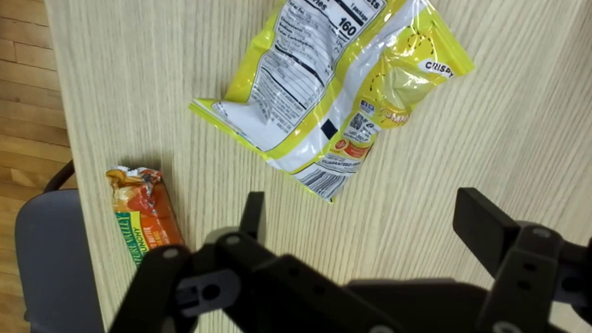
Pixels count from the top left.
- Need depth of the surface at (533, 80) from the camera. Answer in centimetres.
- Around 24.9 cm
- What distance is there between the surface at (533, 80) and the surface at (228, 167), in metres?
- Around 0.235 m
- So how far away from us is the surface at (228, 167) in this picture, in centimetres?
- Around 28.8 cm
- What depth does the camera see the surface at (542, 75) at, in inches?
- Around 9.8 in
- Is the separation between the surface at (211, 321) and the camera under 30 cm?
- No
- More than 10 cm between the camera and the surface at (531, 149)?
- Yes
